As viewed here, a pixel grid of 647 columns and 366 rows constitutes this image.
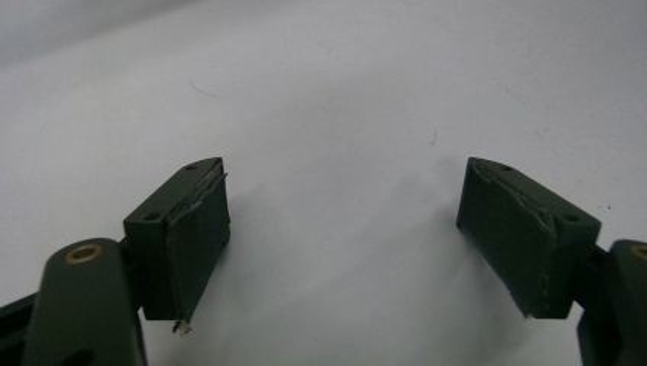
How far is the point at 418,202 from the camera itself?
0.111 m

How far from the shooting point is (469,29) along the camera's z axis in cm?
14.8

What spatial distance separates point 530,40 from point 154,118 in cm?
16.2

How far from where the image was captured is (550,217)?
0.065 meters

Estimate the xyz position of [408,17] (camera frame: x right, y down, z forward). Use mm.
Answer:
(39, -76, 151)

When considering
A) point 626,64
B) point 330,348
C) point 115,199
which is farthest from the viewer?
point 626,64

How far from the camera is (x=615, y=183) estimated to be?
0.113 meters

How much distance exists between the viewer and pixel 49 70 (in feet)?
0.452

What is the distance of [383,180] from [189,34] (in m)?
0.109

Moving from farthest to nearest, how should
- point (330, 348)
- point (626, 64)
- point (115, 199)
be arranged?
1. point (626, 64)
2. point (115, 199)
3. point (330, 348)

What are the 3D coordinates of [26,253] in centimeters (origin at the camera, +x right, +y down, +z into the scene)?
(-9.4, 2.2, 10.4)

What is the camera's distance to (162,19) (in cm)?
15.2

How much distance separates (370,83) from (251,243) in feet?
0.257

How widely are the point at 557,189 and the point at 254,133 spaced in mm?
109

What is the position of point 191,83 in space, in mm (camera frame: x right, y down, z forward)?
(-54, -41, 134)

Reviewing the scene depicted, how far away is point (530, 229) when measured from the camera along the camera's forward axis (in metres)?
0.069

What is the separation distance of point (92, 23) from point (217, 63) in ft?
0.217

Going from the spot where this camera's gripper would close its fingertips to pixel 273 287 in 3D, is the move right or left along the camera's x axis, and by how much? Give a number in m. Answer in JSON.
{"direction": "left", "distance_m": 0.024}

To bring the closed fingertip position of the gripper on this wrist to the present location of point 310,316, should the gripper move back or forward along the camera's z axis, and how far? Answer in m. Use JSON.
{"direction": "back", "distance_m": 0.019}

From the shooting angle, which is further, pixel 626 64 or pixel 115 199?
pixel 626 64

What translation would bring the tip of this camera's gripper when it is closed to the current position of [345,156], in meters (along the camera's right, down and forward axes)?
(-0.002, -0.017, 0.005)

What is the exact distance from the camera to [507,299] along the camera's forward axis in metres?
0.096

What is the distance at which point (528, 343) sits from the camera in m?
0.091

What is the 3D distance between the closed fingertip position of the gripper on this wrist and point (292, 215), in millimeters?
21

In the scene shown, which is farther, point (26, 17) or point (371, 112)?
point (26, 17)

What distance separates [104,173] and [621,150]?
0.610ft

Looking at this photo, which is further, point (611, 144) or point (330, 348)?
point (611, 144)
